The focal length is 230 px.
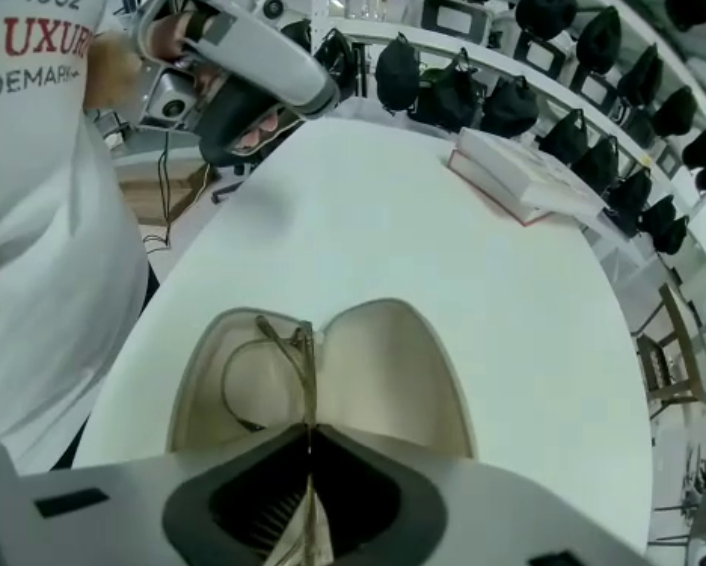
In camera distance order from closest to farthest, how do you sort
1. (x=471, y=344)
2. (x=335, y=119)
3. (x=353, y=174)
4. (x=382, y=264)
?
(x=471, y=344) → (x=382, y=264) → (x=353, y=174) → (x=335, y=119)

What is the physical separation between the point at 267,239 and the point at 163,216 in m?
1.470

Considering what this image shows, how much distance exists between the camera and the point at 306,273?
0.647ft

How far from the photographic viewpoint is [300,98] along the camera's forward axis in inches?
3.91

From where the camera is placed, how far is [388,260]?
0.221 meters

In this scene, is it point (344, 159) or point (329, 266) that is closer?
point (329, 266)

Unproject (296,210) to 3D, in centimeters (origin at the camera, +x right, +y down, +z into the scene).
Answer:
(-6.3, -8.4, 25.2)

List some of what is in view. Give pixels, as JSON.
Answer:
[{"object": "thin-framed glasses", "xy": [260, 367]}, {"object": "case", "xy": [392, 367]}, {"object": "book", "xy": [521, 171]}]

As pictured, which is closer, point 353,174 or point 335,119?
point 353,174

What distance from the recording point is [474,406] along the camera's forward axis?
15.0 centimetres

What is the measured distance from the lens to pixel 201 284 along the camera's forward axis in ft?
0.574

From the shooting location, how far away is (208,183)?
1.423 metres

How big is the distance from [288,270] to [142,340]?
0.460 ft

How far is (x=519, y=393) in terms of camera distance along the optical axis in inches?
6.34

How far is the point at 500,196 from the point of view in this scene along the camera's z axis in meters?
0.319

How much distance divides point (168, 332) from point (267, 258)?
0.357ft

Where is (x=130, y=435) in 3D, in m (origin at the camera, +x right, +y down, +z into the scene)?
(-0.153, 0.105, 0.092)

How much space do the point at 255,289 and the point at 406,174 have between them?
0.288 metres
